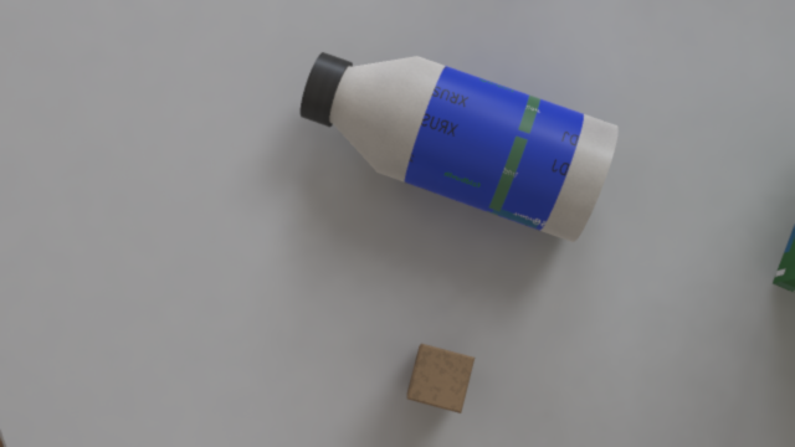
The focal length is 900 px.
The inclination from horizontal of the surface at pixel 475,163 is 32°.
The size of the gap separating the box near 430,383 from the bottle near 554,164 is 6.1 centimetres.
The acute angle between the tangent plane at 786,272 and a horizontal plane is 90°.
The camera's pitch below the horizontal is 81°.
